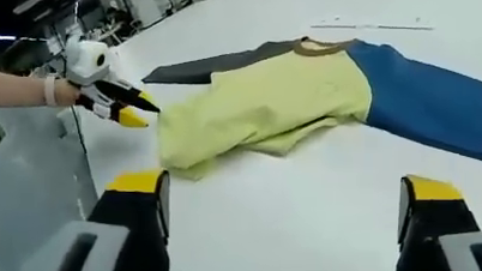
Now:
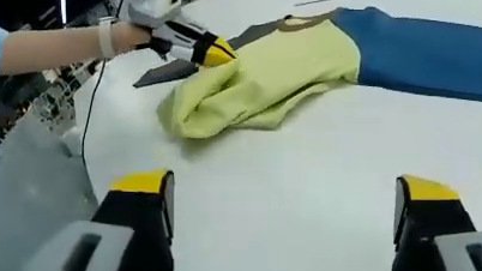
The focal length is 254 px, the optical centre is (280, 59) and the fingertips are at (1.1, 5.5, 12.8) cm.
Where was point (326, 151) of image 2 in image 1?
[330, 186]
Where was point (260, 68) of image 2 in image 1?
[273, 90]
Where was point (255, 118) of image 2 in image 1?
[265, 143]
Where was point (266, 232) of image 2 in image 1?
[267, 254]
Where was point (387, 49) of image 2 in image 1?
[398, 92]
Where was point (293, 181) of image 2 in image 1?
[296, 210]
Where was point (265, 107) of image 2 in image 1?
[275, 133]
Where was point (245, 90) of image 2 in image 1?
[256, 111]
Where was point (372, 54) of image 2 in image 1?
[383, 95]
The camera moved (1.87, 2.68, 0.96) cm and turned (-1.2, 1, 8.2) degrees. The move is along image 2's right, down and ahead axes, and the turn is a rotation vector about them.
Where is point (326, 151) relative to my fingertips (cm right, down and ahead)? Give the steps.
Match in image 1: (330, 186)
Lens distortion: too large to triangulate
Estimated depth ~ 20.4 cm
Right of the camera ~ 3.9 cm
Down from the camera ~ 7.9 cm
Offset = (right, down, depth) - fingertips = (3.9, 7.9, 20.4) - (1.1, 5.5, 12.8) = (2.8, 2.4, 7.6) cm
If I closed now, would that point be between the fingertips? no
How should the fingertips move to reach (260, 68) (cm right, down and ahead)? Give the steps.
Match in image 1: (273, 90)
Lens distortion: small
Corrected for the turn = (273, 90) rotated by (1.2, -1, -8.2) degrees = (273, 86)
Disparity in y = 86 - 68 = 18 px
Pixels from centre = 86 - 59 = 27 px
Depth = (focal length * move down - pixels from centre * move ahead) / disparity = (254 * 2.68 - 27 * 0.96) / 18 = (680.72 - 25.92) / 18 = 654.8 / 18 = 36.4 cm
Right of the camera = (x - centre x) * depth / focal length = (260 - 280) * 36.4 / 254 = -2.9 cm
Down from the camera = (y - centre y) * depth / focal length = (68 - 59) * 36.4 / 254 = 1.3 cm
Offset = (right, down, depth) - fingertips = (-2.9, 1.3, 36.4) - (1.1, 5.5, 12.8) = (-4.0, -4.2, 23.6) cm
If I closed now, would that point be between the fingertips? no
